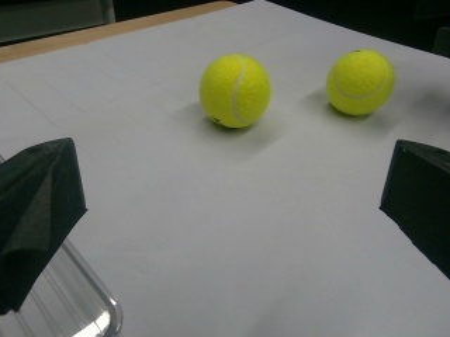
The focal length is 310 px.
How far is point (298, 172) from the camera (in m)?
0.26
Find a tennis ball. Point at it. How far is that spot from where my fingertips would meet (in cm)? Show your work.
Where the fingertips would meet: at (233, 155), depth ≈ 10.8 cm
Tennis ball: at (235, 87), depth ≈ 25.7 cm
Ahead = object depth - fingertip depth = 25.7 - 10.8 = 14.9 cm
Right of the fingertips ≈ 0.9 cm
Down from the fingertips ≈ -6.4 cm
Straight-line distance = sqrt(ahead^2 + right^2 + down^2) = sqrt(14.9^2 + 0.9^2 + (-6.4)^2) = 16.2 cm
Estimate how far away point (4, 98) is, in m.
0.30
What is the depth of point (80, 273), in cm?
17.7
